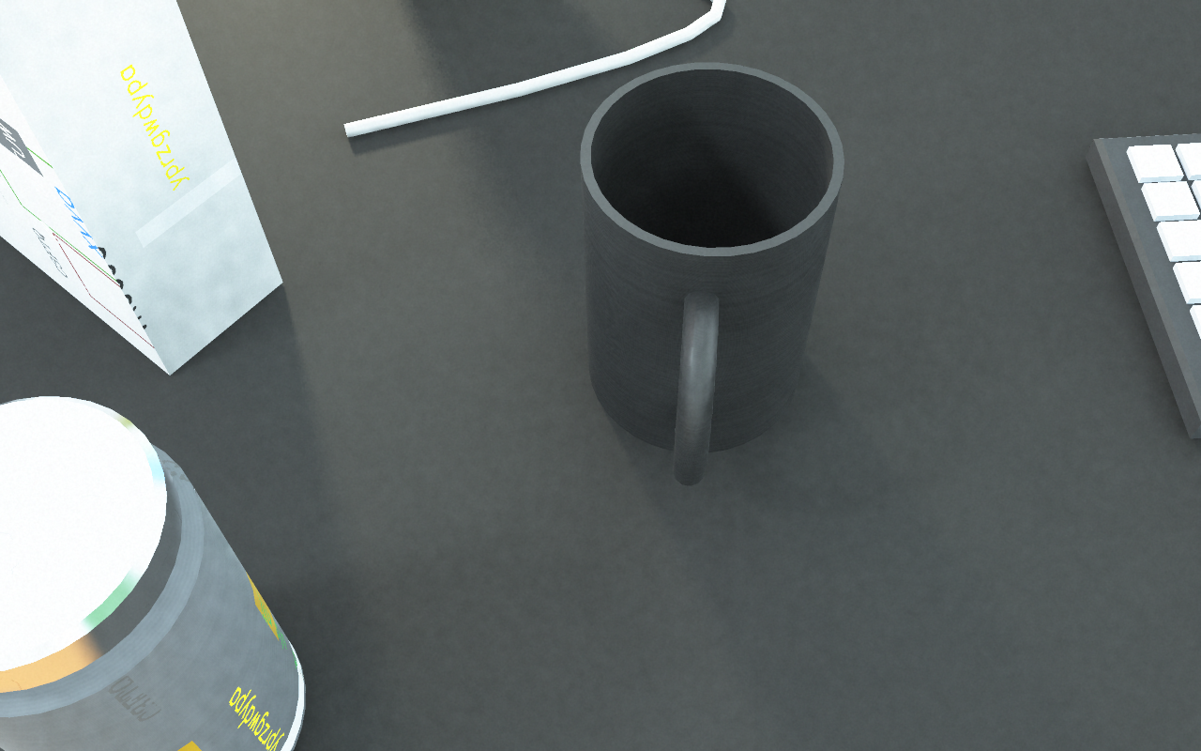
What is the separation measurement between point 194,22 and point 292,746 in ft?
1.100

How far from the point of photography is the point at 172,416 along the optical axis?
427mm

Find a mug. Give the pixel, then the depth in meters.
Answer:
(706, 191), 0.411 meters

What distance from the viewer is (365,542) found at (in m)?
0.399

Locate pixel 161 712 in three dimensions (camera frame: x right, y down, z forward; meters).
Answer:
(-0.101, 0.077, 0.280)

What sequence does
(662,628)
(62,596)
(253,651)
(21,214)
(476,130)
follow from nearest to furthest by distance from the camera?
(62,596)
(253,651)
(662,628)
(21,214)
(476,130)

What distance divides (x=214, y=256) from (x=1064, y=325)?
0.303 meters

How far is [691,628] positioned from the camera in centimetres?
38.1

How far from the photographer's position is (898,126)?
19.61 inches

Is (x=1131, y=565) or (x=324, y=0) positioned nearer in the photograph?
(x=1131, y=565)

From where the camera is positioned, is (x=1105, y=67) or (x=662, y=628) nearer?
(x=662, y=628)

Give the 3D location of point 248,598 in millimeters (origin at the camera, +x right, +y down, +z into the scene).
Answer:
(-90, 57, 310)

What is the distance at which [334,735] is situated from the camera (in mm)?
364

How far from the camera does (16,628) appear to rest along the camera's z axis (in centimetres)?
24.4

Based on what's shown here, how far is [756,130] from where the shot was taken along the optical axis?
381 mm

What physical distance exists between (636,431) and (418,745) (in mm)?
125

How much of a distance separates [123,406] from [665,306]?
20.5 cm

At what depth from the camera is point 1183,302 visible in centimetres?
43.0
